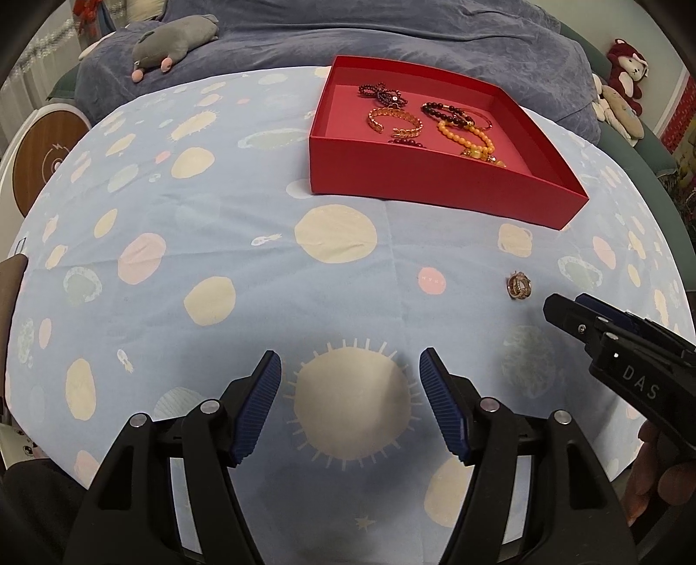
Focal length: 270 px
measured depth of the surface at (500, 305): 6.3 inches
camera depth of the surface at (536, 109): 25.9 inches
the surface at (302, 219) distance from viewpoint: 7.1 inches
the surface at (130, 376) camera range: 4.7 inches
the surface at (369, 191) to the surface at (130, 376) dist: 8.2 inches
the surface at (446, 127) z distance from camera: 10.3 inches
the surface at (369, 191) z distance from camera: 7.3 inches
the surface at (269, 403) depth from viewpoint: 3.9 inches
